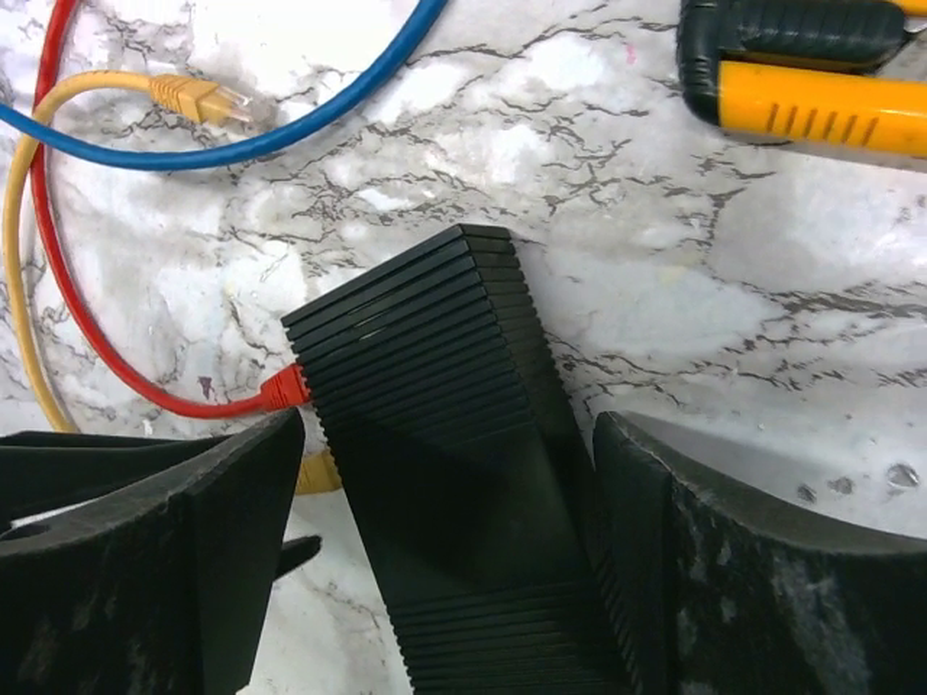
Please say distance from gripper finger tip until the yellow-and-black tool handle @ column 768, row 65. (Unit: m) 0.108 m
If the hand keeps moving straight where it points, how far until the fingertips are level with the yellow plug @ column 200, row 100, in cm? 10.2 cm
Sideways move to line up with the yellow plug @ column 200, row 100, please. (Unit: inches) 3.2 in left
